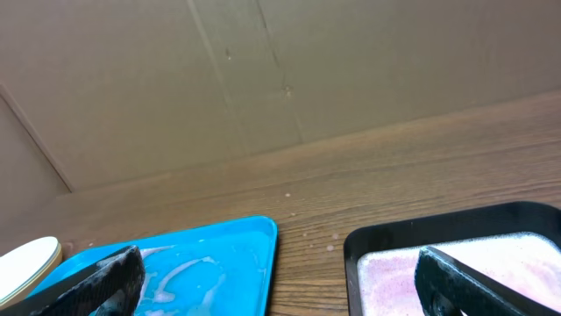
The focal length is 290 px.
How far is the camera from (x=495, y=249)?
0.264 m

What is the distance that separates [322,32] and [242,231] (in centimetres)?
39.6

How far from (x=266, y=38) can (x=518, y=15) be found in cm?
43.2

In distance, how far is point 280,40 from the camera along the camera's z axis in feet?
1.874

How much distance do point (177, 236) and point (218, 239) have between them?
3.16 inches

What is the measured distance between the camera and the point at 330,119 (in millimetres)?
620

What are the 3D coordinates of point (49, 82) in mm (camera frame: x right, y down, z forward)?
(-619, -202, 763)

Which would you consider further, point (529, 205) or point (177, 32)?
point (177, 32)

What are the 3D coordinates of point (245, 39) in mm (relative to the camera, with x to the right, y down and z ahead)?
(-66, -242, 586)

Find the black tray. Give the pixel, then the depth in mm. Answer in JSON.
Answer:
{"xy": [473, 272], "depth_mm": 73}

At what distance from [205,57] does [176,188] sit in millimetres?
307

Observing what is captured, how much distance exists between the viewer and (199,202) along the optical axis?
1.881 ft

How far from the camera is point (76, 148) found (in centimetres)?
85.5

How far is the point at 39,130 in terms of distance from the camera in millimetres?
858

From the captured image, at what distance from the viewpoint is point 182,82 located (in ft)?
2.181

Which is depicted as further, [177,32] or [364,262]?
[177,32]

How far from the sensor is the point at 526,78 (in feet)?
1.641

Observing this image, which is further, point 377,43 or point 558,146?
point 377,43
